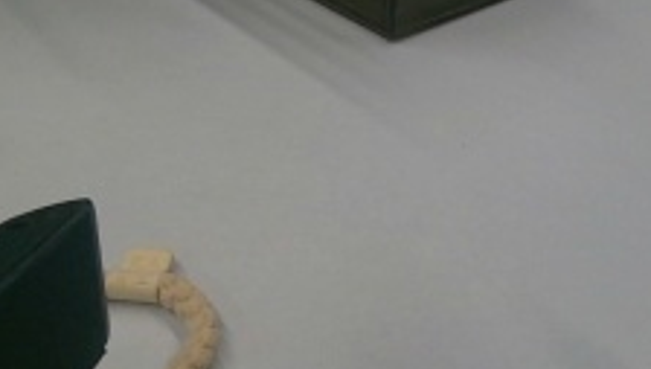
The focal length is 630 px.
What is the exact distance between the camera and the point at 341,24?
0.305 metres

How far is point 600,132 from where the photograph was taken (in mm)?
233

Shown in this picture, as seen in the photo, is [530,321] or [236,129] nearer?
[530,321]

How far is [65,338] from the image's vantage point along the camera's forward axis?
0.078 metres

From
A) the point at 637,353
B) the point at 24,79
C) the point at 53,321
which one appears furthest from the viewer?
the point at 24,79

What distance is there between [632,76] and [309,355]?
7.67 inches

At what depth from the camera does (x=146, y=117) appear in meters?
0.242

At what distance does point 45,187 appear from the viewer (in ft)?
0.686

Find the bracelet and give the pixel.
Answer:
(164, 361)

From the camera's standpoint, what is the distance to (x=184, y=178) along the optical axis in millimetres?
212

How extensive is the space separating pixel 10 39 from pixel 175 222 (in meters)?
0.158

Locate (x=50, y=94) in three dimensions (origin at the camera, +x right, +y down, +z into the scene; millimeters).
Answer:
(-109, -36, 254)

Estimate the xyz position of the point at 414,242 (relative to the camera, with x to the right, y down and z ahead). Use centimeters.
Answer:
(2.7, 1.7, 18.8)

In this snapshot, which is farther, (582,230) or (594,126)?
(594,126)

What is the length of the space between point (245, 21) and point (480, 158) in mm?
145

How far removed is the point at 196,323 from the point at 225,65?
0.144 m

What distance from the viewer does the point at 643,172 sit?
214mm

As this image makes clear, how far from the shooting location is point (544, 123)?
0.779 ft
